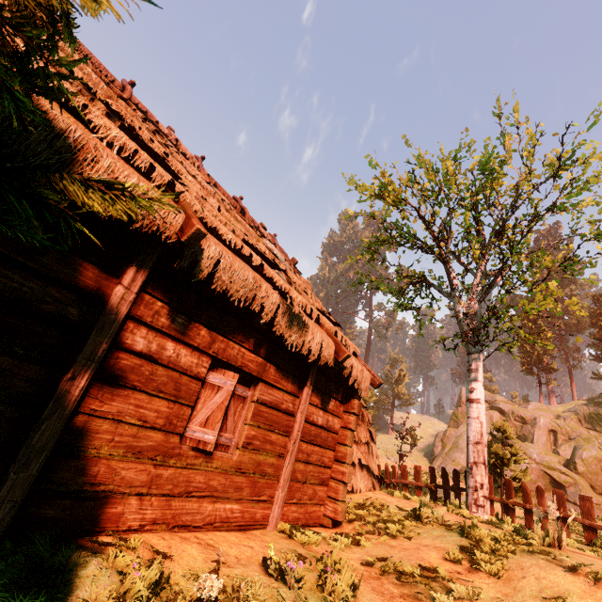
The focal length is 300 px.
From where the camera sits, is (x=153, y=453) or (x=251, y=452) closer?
(x=153, y=453)

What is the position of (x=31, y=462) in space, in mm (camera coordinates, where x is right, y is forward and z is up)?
(-2460, 2748, -1473)

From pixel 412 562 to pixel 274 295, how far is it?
4967 mm

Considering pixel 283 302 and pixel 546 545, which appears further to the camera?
pixel 546 545

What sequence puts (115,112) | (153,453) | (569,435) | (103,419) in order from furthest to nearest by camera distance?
1. (569,435)
2. (115,112)
3. (153,453)
4. (103,419)

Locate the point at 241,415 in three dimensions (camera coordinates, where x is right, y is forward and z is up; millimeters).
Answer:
(-998, 5031, -1910)

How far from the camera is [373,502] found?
7.53 m

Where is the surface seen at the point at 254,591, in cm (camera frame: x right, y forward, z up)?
(-48, 310, -299)

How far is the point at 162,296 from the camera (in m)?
3.90

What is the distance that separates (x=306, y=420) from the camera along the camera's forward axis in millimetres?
6250

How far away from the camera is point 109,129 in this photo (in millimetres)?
3523

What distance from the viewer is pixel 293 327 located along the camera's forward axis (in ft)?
17.8

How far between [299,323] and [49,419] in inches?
144

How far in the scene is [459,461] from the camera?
3281cm

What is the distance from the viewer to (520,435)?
34.6m

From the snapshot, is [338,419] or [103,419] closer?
[103,419]

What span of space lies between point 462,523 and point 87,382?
815cm

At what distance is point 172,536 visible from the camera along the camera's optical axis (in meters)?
3.74

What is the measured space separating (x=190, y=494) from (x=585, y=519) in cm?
1096

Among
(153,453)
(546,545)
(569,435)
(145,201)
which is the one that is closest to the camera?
(145,201)

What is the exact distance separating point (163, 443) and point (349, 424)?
462 centimetres

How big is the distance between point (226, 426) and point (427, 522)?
5234 millimetres

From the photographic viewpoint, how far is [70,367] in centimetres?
303
